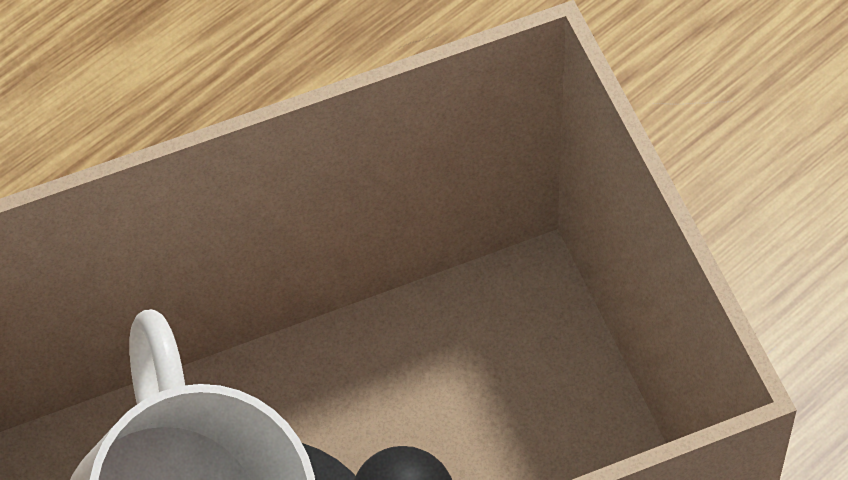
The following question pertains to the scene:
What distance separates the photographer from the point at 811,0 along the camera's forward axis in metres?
1.14

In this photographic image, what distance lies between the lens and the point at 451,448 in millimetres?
1019

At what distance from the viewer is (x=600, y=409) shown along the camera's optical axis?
1027 millimetres

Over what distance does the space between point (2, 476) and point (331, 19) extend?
0.28m

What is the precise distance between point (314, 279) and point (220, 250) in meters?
0.06

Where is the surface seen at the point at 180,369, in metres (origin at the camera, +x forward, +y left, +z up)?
(0.868, 0.091, -0.049)

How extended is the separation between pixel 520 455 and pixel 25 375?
21.8cm

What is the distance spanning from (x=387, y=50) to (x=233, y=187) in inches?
8.43

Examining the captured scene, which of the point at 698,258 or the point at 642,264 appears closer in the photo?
the point at 698,258

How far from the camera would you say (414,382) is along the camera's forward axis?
103.6 cm

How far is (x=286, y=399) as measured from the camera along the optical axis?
1.03 meters

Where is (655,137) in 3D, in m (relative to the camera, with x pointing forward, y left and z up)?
(1.103, -0.110, 0.049)

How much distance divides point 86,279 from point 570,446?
0.741 feet

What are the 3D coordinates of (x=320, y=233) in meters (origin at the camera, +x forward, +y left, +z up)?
(0.996, 0.045, 0.003)

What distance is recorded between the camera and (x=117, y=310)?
98.4 centimetres

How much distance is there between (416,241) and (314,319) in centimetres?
6.2

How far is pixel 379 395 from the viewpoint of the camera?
103.4 cm

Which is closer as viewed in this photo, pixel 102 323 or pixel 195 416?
pixel 195 416

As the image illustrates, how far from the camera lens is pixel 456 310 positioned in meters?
1.05

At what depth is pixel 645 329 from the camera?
3.225 ft
